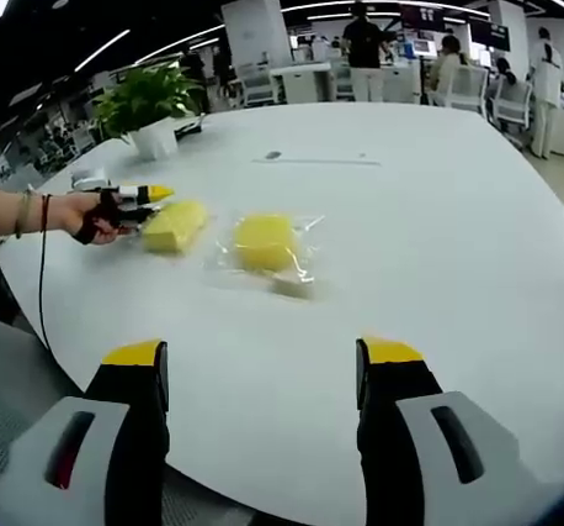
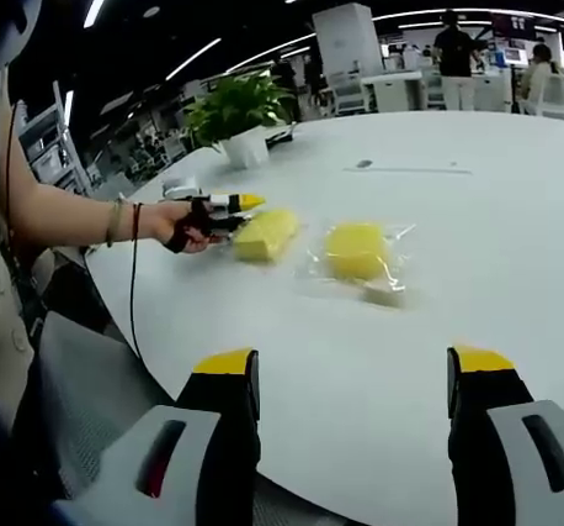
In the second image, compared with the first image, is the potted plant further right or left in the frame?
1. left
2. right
2
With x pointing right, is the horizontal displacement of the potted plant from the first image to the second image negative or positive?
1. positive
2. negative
1
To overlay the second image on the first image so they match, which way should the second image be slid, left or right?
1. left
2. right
1
